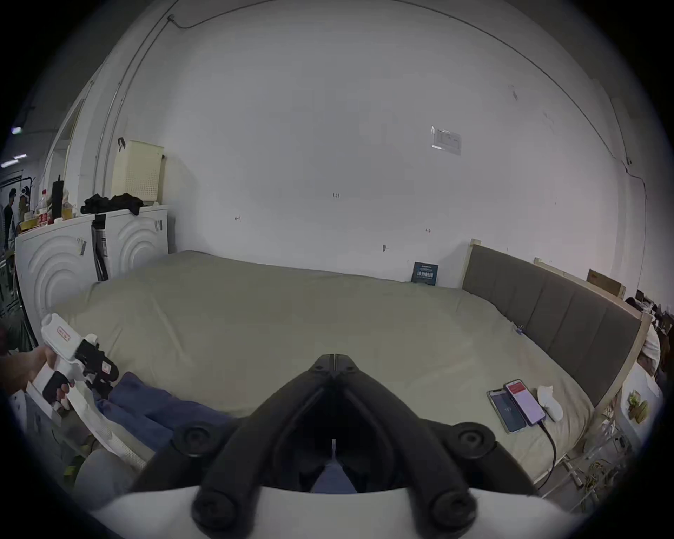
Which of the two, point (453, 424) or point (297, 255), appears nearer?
point (453, 424)

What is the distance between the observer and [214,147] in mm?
1079

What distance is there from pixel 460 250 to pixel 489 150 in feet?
2.617

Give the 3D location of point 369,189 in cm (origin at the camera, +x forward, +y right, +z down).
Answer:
(113.6, 19.6, -48.9)

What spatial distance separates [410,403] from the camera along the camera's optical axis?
1.161ft

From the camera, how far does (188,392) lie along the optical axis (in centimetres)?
28.1

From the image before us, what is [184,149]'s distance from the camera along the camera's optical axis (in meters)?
1.075

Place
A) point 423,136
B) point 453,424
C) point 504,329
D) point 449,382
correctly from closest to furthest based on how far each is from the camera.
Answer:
point 453,424 → point 449,382 → point 504,329 → point 423,136

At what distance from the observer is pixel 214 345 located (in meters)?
0.435

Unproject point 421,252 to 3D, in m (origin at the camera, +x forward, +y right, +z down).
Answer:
(1.220, 0.544, -0.112)

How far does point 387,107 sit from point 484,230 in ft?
3.498

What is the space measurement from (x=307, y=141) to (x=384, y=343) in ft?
3.883

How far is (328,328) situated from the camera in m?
0.611

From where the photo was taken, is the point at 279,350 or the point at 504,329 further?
the point at 504,329

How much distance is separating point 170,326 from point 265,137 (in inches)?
47.67

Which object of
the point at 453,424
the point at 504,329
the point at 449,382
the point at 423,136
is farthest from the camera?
the point at 423,136

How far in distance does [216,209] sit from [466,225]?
1731 mm

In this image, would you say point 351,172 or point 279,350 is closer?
point 279,350

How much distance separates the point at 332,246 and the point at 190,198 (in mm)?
1149

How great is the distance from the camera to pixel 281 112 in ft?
3.333

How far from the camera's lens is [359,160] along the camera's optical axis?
1.092 metres

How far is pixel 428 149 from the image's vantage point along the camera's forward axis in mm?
1043

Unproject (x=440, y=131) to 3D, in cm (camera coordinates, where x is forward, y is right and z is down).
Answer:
(99.7, 68.1, -91.8)
